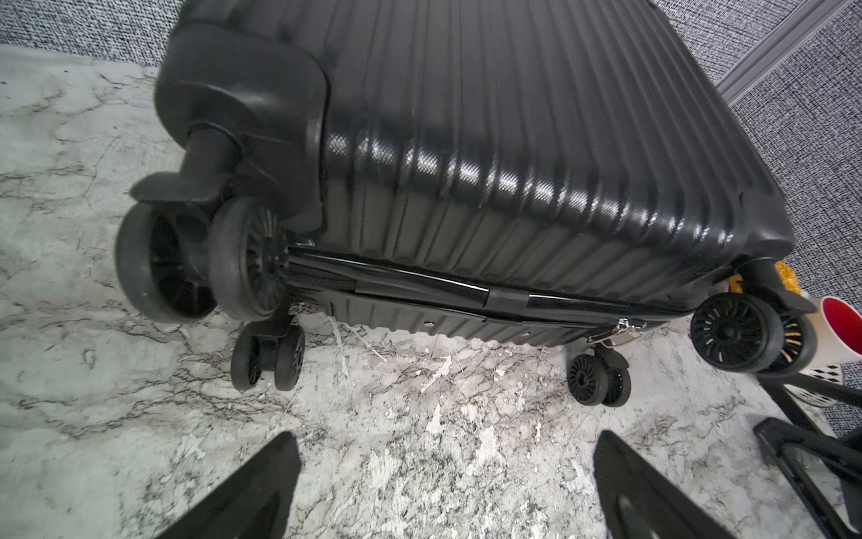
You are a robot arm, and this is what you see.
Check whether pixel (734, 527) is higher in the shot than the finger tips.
No
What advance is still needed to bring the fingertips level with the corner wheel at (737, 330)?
~10.2 cm
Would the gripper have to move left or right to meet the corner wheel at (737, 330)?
Right
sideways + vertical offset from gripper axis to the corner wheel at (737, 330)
19.9 cm right, 3.3 cm down
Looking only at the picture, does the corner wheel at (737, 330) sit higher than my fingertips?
Yes
